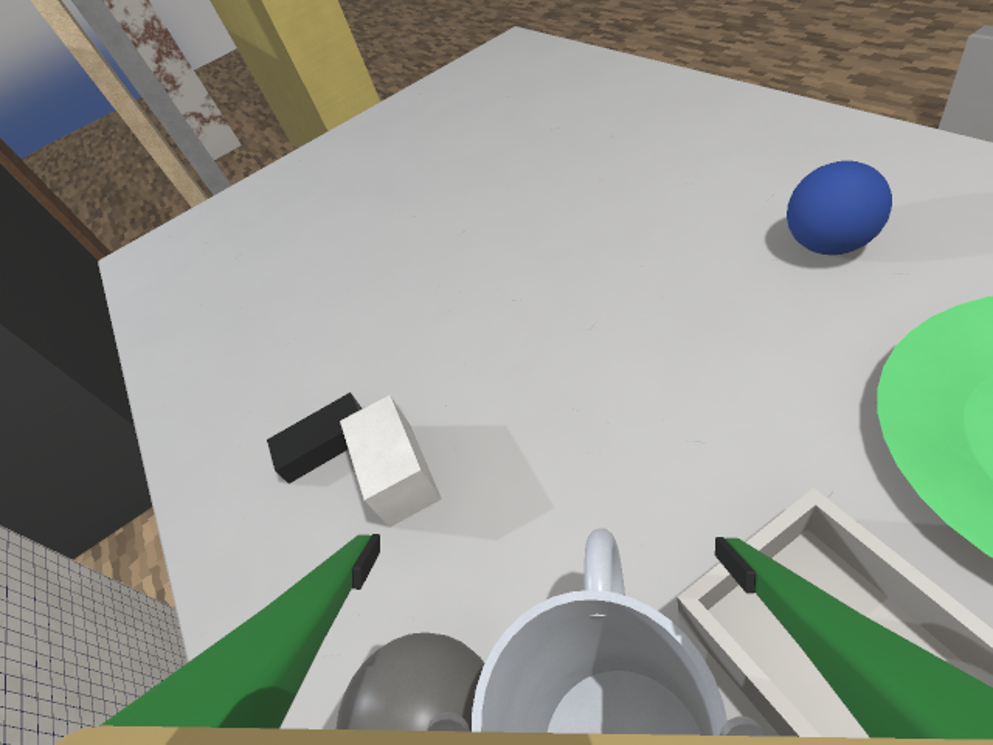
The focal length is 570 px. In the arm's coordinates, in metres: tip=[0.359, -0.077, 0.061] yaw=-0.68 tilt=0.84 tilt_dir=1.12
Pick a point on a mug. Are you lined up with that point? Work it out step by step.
Mug: pixel (596, 665)
Going straight down, the gripper lands at: (572, 599)
Offset right in the picture ≈ -0.003 m
Offset up in the picture ≈ -0.001 m
Picture right, in the arm's axes = (cos(yaw), sin(yaw)) = (cos(-0.68), sin(-0.68)) = (0.778, -0.629)
Picture up, in the arm's axes = (-sin(yaw), cos(yaw)) = (0.629, 0.778)
Move = offset right · picture right + offset up · picture up = -0.003 · (0.778, -0.629) + (-0.001) · (0.629, 0.778) = (-0.003, 0.001) m
New position = tip + move = (0.359, -0.077) + (-0.003, 0.001) = (0.356, -0.076) m
Distance to move = √((-0.003)² + 0.001²) = 0.003 m
Lined up (within 0.02 m)? 0.003 < 0.02, so yes
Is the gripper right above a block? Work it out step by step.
Block: pixel (388, 461)
Going straight down, the gripper lands at: (572, 599)
Offset right in the picture ≈ -0.106 m
Offset up in the picture ≈ 0.102 m
Picture right, in the arm's axes = (cos(yaw), sin(yaw)) = (cos(-0.68), sin(-0.68)) = (0.778, -0.629)
Picture up, in the arm's axes = (-sin(yaw), cos(yaw)) = (0.629, 0.778)
Move = offset right · picture right + offset up · picture up = -0.106 · (0.778, -0.629) + 0.102 · (0.629, 0.778) = (-0.018, 0.146) m
New position = tip + move = (0.359, -0.077) + (-0.018, 0.146) = (0.341, 0.069) m
Distance to move = √((-0.018)² + 0.146²) = 0.147 m
Lined up (within 0.02 m)? 0.147 ≥ 0.02, so no
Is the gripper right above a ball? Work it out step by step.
Ball: pixel (411, 685)
Going straight down, the gripper lands at: (572, 599)
Offset right in the picture ≈ -0.066 m
Offset up in the picture ≈ -0.016 m
Picture right, in the arm's axes = (cos(yaw), sin(yaw)) = (cos(-0.68), sin(-0.68)) = (0.778, -0.629)
Picture up, in the arm's axes = (-sin(yaw), cos(yaw)) = (0.629, 0.778)
Move = offset right · picture right + offset up · picture up = -0.066 · (0.778, -0.629) + (-0.016) · (0.629, 0.778) = (-0.061, 0.029) m
New position = tip + move = (0.359, -0.077) + (-0.061, 0.029) = (0.298, -0.048) m
Distance to move = √((-0.061)² + 0.029²) = 0.068 m
Lined up (within 0.02 m)? 0.068 ≥ 0.02, so no
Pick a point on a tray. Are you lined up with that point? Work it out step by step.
Tray: pixel (849, 578)
Going straight down, the gripper lands at: (572, 599)
Offset right in the picture ≈ 0.109 m
Offset up in the picture ≈ 0.031 m
Picture right, in the arm's axes = (cos(yaw), sin(yaw)) = (cos(-0.68), sin(-0.68)) = (0.778, -0.629)
Picture up, in the arm's axes = (-sin(yaw), cos(yaw)) = (0.629, 0.778)
Move = offset right · picture right + offset up · picture up = 0.109 · (0.778, -0.629) + 0.031 · (0.629, 0.778) = (0.104, -0.044) m
New position = tip + move = (0.359, -0.077) + (0.104, -0.044) = (0.463, -0.121) m
Distance to move = √(0.104² + (-0.044)²) = 0.113 m
Lined up (within 0.02 m)? 0.113 ≥ 0.02, so no
